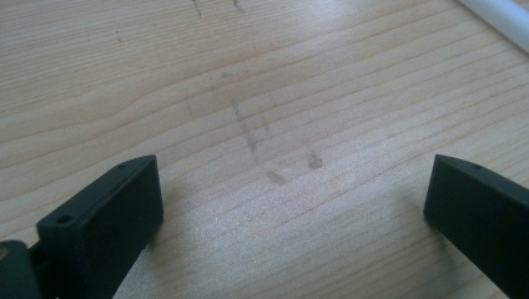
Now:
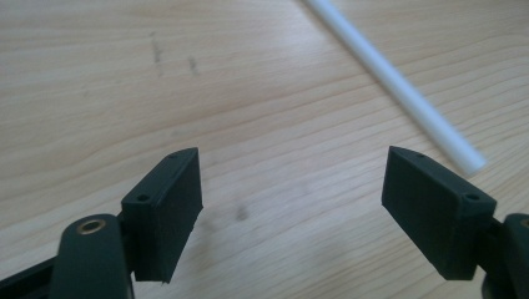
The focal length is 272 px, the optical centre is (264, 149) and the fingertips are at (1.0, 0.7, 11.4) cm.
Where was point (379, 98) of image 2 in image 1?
[465, 23]
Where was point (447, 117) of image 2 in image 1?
out of view
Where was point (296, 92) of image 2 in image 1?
[360, 23]
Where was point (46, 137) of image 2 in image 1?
[82, 87]
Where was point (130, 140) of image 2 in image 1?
[173, 85]
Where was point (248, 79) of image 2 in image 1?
[302, 11]
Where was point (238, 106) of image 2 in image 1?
[294, 42]
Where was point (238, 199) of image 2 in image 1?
[310, 145]
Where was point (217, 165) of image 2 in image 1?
[278, 107]
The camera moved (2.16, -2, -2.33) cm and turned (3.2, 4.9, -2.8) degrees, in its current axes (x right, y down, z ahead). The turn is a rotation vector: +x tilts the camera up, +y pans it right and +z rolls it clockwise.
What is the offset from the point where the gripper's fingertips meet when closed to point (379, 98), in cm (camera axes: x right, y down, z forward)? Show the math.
In image 1: (465, 23)
Lens distortion: small
Corrected for the turn = (465, 23) rotated by (-3.2, -4.9, 2.8) degrees = (432, 56)
Disparity in x = 432 - 379 = 53 px
Pixels from centre = 432 - 264 = 168 px
Depth = (focal length * move right - pixels from centre * move ahead) / disparity = (272 * 2.16 - 168 * (-2.33)) / 53 = (587.52 - (-391.44)) / 53 = 978.96 / 53 = 18.5 cm
Right of the camera = (x - centre x) * depth / focal length = (379 - 264) * 18.5 / 272 = 7.8 cm
Down from the camera = (y - centre y) * depth / focal length = (98 - 149) * 18.5 / 272 = -3.5 cm
From the fingertips = (right, down, depth) - fingertips = (7.8, -3.5, 18.5) - (1.0, 0.7, 11.4) = (6.8, -4.2, 7.1) cm
Between the fingers? no
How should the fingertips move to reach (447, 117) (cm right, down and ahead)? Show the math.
In image 1: out of view, so can't triangulate
Depth: about 17.5 cm
Right of the camera = (x - centre x) * depth / focal length = (447 - 264) * 17.5 / 272 = 11.8 cm
Down from the camera = (y - centre y) * depth / focal length = (117 - 149) * 17.5 / 272 = -2.1 cm
From the fingertips = (right, down, depth) - fingertips = (11.8, -2.1, 17.5) - (1.0, 0.7, 11.4) = (10.8, -2.8, 6.1) cm
Between the fingers? no
